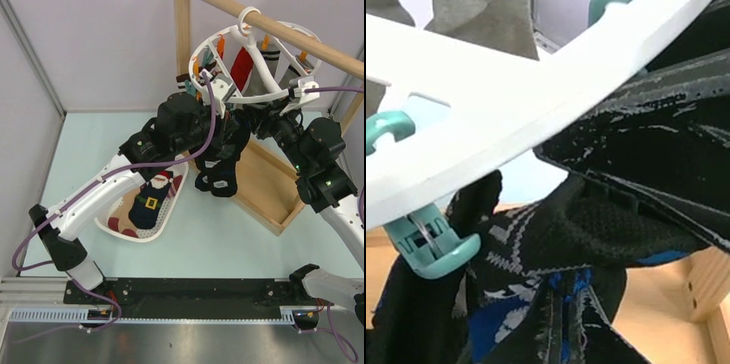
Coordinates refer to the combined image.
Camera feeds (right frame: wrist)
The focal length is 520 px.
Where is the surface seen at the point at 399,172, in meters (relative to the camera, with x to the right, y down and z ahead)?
(-0.029, -0.002, 0.103)

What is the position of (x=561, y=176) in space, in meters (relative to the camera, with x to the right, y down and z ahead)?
(0.018, -0.006, 0.672)

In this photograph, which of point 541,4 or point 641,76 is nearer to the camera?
point 641,76

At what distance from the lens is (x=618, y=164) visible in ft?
0.426

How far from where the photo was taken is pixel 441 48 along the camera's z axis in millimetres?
128

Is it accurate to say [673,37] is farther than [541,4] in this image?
No

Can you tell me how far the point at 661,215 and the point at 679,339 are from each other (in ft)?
1.502

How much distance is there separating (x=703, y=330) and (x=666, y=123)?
490 mm

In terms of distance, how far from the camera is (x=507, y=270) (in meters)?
0.147

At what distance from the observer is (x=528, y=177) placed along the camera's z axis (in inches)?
26.21

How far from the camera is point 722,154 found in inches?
4.72

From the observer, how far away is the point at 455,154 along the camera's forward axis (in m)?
0.105

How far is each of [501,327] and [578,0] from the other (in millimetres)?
713

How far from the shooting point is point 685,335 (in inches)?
21.63

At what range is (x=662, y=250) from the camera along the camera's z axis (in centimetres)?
13.4

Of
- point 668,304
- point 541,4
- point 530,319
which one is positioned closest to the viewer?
point 530,319
